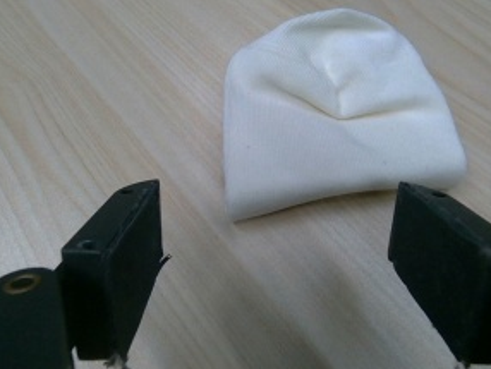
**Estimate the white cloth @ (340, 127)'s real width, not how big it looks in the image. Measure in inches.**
3.2 inches.

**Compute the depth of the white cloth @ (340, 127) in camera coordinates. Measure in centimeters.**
14.0 centimeters.

